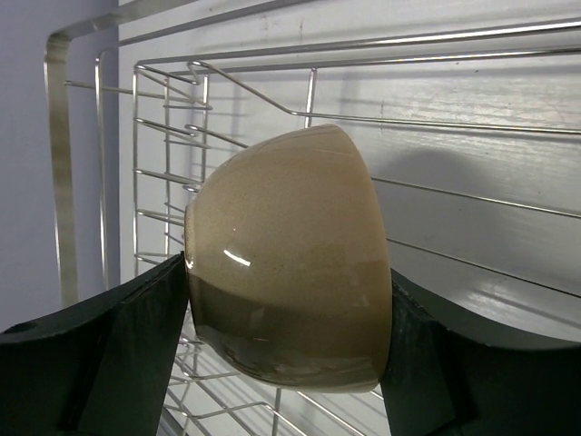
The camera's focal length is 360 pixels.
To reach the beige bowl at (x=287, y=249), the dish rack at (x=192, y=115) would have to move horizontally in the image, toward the right.
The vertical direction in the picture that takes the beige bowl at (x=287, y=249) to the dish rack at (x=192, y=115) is up.
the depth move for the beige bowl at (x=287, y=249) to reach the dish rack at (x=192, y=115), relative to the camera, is farther
